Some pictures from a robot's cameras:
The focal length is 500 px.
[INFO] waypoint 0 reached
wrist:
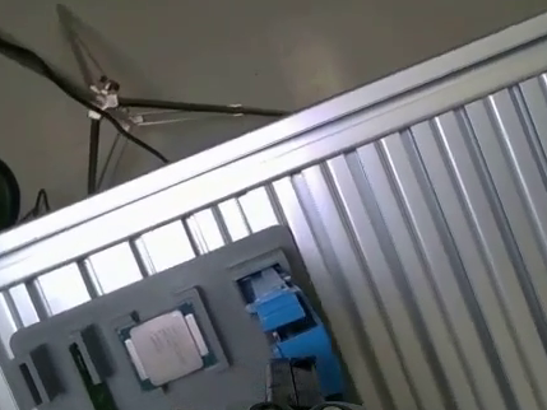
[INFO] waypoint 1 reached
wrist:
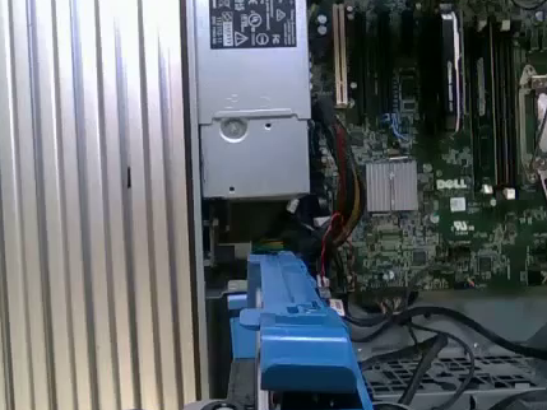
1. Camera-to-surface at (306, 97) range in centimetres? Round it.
About 29 cm.
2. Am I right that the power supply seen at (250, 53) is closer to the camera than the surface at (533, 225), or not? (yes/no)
Yes.
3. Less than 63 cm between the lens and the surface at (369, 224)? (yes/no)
Yes.
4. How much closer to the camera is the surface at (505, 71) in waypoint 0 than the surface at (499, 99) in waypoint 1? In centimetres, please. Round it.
9 cm.
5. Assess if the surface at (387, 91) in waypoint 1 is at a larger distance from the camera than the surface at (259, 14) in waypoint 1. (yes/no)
Yes.
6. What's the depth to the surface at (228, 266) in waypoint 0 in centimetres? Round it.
About 33 cm.
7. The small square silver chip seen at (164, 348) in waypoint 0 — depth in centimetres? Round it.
About 32 cm.
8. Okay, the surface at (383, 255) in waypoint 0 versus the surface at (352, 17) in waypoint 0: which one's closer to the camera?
The surface at (383, 255) in waypoint 0.
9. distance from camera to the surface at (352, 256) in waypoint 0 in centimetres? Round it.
About 35 cm.
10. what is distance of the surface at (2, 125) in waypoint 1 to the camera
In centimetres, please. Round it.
About 45 cm.
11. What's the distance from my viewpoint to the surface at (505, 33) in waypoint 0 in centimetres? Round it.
About 35 cm.
